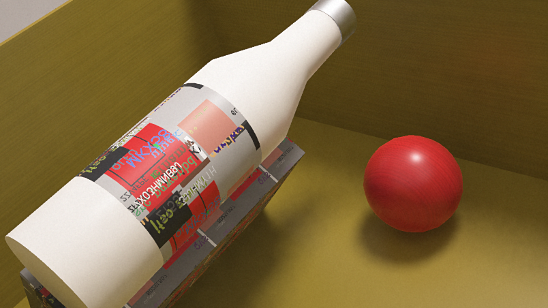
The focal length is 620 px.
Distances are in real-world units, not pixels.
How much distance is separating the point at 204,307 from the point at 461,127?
0.214 meters

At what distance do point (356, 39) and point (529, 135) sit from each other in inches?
5.27

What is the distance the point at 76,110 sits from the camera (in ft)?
1.520

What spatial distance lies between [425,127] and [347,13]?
0.120 metres

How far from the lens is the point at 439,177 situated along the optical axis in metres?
0.370

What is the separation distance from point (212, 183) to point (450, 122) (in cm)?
20.6

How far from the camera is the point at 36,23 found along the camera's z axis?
1.394 feet

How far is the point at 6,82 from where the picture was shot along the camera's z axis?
0.419 meters

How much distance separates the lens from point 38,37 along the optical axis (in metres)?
0.428

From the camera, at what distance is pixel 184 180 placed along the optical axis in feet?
0.953

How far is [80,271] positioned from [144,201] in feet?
0.133

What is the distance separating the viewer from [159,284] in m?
0.325

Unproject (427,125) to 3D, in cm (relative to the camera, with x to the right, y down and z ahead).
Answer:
(11.2, -2.1, 45.0)

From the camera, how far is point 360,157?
48.2 cm

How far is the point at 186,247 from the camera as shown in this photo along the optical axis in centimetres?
33.8

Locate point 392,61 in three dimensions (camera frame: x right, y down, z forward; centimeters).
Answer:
(8.3, -6.4, 43.2)

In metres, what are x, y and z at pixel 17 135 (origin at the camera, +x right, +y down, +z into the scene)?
(-0.178, -0.013, 0.434)
